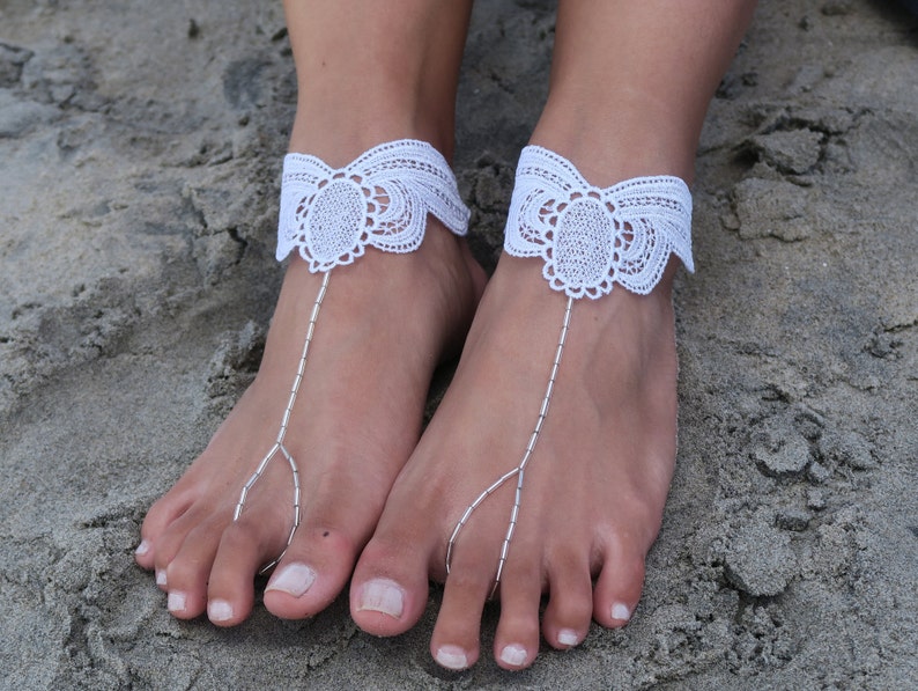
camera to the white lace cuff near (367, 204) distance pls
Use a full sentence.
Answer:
Relative to the camera, the white lace cuff near (367, 204) sits at a depth of 537 millimeters.
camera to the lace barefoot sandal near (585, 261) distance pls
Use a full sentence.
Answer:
Relative to the camera, the lace barefoot sandal near (585, 261) sits at a depth of 516 millimeters.
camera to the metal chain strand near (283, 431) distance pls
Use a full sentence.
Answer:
Relative to the camera, the metal chain strand near (283, 431) sits at a depth of 515 millimeters.
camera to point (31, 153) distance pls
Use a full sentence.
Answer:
Relative to the camera, point (31, 153) sits at a depth of 667 millimeters.
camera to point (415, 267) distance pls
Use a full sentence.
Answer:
Relative to the camera, point (415, 267) sits at a depth of 543 millimeters.
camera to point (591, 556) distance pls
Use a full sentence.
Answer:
Relative to the camera, point (591, 556) sits at a depth of 489 millimeters.
